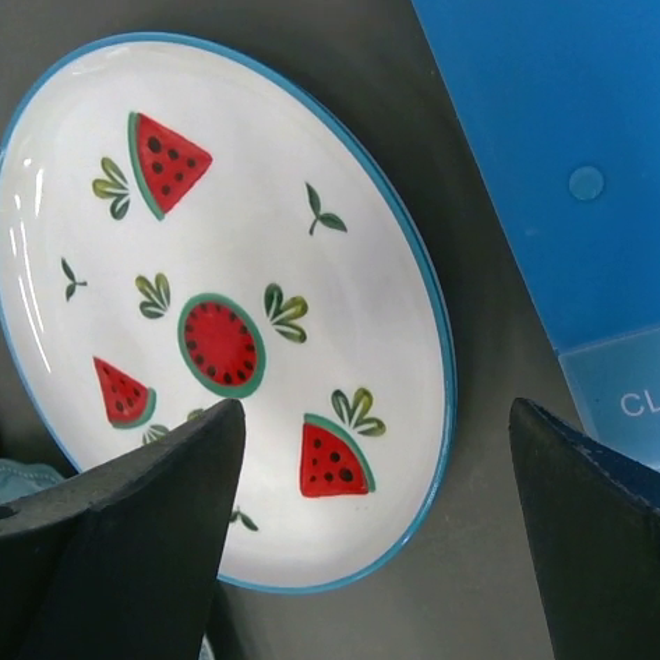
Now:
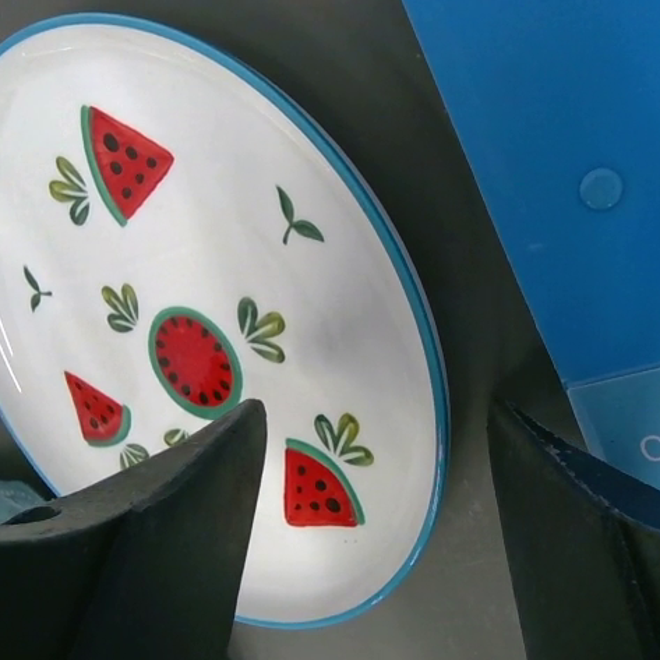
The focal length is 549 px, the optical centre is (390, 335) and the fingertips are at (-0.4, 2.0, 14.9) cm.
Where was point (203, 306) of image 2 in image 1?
[231, 292]
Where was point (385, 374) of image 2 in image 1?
[399, 350]
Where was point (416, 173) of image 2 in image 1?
[430, 172]
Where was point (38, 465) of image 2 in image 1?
[64, 445]
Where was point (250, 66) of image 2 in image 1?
[284, 75]
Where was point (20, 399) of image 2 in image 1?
[50, 383]
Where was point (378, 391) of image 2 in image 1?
[392, 366]
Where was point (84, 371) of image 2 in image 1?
[113, 357]
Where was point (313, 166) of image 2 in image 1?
[339, 163]
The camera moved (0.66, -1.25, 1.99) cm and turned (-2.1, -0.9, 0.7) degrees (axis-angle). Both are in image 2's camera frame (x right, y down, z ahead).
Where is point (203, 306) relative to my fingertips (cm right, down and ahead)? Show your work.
Same point in image 1: (231, 292)
Lens distortion: small
Without the rotation = (231, 292) rotated by (2.1, 0.9, -0.7) degrees = (239, 274)
Parallax in x = 239 - 203 = 36 px
Pixels from centre = 239 - 390 = -151 px
Depth = (focal length * move right - pixels from centre * move ahead) / parallax = (549 * 0.66 - (-151) * 1.99) / 36 = (362.34 - (-300.49)) / 36 = 662.83 / 36 = 18.4 cm
Right of the camera = (x - centre x) * depth / focal length = (203 - 390) * 18.4 / 549 = -6.3 cm
Down from the camera = (y - centre y) * depth / focal length = (306 - 335) * 18.4 / 549 = -1.0 cm
Offset = (right, down, depth) - fingertips = (-6.3, -1.0, 18.4) - (-0.4, 2.0, 14.9) = (-5.9, -3.0, 3.5) cm
Between the fingers? no
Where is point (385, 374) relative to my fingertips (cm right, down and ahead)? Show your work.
Same point in image 1: (399, 350)
Lens distortion: small
Without the rotation = (399, 350) rotated by (2.1, 0.9, -0.7) degrees = (408, 330)
Parallax in y = 330 - 374 = -44 px
Pixels from centre = 330 - 335 = -5 px
Depth = (focal length * move down - pixels from centre * move ahead) / parallax = (549 * (-1.25) - (-5) * 1.99) / (-44) = (-686.25 - (-9.95)) / (-44) = -676.3 / (-44) = 15.4 cm
Right of the camera = (x - centre x) * depth / focal length = (385 - 390) * 15.4 / 549 = -0.1 cm
Down from the camera = (y - centre y) * depth / focal length = (374 - 335) * 15.4 / 549 = 1.1 cm
Offset = (right, down, depth) - fingertips = (-0.1, 1.1, 15.4) - (-0.4, 2.0, 14.9) = (0.3, -0.9, 0.5) cm
Between the fingers? maybe
